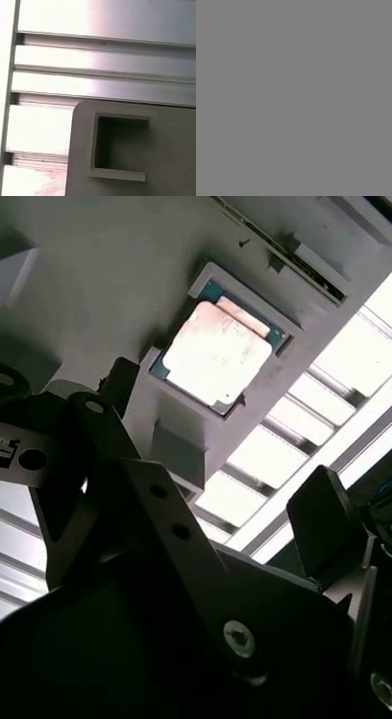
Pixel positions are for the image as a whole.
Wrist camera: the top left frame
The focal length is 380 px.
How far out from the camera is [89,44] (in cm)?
26.2

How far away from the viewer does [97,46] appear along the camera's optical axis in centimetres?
26.1

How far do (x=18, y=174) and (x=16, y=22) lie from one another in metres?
0.101

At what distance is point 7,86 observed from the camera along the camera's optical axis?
258 mm

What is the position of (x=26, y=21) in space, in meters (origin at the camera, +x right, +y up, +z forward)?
(-0.047, 0.050, 0.266)

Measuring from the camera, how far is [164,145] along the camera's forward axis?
24.0 cm

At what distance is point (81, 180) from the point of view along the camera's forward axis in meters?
0.239

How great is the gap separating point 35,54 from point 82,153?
7.4 centimetres

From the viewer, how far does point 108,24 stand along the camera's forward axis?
26.1 centimetres

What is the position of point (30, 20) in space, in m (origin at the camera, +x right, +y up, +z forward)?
(-0.045, 0.051, 0.266)

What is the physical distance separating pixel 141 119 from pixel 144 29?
0.250 ft

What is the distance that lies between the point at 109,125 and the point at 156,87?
1.67 inches

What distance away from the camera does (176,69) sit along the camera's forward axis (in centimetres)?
25.4

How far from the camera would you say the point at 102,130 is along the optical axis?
0.228 metres

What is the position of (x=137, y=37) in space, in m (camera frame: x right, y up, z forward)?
(0.027, 0.039, 0.259)

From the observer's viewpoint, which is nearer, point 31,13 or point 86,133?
point 86,133

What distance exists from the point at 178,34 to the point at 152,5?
0.085 ft

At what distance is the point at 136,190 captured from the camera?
235mm

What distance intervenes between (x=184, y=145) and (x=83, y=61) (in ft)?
0.283
